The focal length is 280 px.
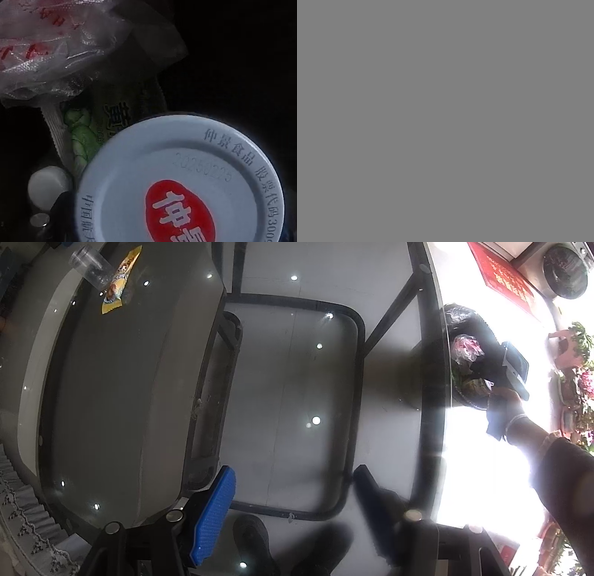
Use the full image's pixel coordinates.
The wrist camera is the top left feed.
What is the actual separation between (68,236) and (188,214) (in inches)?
1.44

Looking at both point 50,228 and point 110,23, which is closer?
point 50,228

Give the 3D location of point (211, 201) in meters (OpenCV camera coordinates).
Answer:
(0.016, 0.021, 0.070)

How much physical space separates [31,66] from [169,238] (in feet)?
0.354

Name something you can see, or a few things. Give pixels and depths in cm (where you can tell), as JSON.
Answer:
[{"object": "green wrapper", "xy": [108, 122]}, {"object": "small white cap", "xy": [47, 185], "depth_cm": 18.4}, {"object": "pale blue lid", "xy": [180, 208], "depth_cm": 7.1}]

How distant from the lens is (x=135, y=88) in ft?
0.587

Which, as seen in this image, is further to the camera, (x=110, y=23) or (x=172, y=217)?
(x=110, y=23)

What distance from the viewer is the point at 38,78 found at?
136 millimetres

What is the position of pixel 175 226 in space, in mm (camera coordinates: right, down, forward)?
(7, 28, 70)

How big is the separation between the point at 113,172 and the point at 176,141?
19mm

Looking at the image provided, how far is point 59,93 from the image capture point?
148 millimetres

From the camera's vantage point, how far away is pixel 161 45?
159mm

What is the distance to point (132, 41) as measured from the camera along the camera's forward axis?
0.496ft

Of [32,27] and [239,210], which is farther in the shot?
[32,27]

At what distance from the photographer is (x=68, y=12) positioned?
0.438 feet

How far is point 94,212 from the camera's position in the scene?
0.072m

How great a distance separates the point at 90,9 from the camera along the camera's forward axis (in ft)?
0.443
